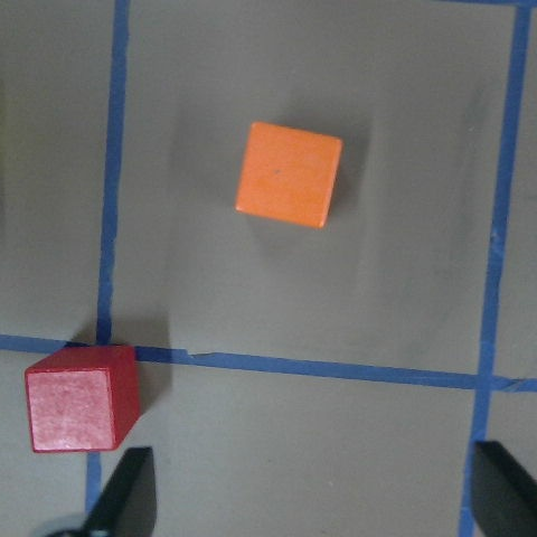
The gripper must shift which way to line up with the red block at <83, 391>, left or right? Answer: I'm going with left.
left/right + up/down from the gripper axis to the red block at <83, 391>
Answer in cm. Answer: It's 11.6 cm left and 2.4 cm down.
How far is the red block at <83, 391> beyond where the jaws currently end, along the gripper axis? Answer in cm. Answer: 12.6 cm from the fingertips.
